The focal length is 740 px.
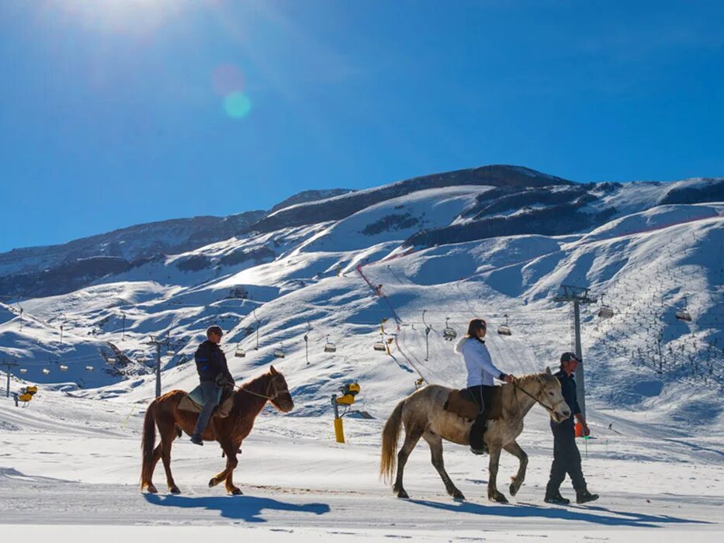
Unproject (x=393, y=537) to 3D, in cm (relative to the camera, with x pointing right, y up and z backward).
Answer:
(31, -260, -725)

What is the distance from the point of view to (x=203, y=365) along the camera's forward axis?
12.3 meters

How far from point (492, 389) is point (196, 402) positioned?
481cm

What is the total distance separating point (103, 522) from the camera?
8.28 m

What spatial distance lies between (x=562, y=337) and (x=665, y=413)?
57.8ft

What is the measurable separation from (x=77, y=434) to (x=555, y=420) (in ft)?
88.7

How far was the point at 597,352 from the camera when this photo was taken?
69.7 m

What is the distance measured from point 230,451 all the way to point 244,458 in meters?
6.32

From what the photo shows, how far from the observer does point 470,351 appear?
38.0ft

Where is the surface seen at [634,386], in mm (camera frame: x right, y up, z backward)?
(22830, -9668, -62617)

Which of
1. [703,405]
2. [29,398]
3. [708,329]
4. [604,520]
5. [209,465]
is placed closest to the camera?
[604,520]

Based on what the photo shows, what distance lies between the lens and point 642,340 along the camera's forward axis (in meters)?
71.0

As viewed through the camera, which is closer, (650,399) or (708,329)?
(650,399)

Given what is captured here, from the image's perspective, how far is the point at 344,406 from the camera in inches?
2242

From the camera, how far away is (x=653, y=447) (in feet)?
125

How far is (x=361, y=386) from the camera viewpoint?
6419cm

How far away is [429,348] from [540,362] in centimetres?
1108

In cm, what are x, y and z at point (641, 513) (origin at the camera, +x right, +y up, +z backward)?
(379, -328, -1013)

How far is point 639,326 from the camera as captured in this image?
74368 mm

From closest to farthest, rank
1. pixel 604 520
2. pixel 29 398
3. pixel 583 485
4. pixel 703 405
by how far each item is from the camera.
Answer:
1. pixel 604 520
2. pixel 583 485
3. pixel 29 398
4. pixel 703 405

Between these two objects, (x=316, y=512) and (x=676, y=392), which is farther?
(x=676, y=392)

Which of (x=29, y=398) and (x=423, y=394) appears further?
(x=29, y=398)

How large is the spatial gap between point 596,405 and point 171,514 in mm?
55105
